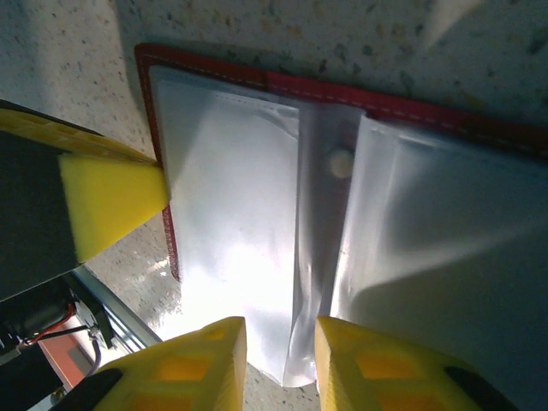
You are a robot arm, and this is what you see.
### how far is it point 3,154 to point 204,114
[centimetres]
Around 5.4 centimetres, point to point.

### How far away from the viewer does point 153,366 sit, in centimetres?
Looks like 6.6 centimetres.

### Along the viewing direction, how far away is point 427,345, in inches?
It's 3.1 inches away.

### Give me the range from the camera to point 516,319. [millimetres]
Approximately 65 millimetres.

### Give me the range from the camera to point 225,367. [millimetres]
It's about 64 millimetres away.

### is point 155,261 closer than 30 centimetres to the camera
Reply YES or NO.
YES

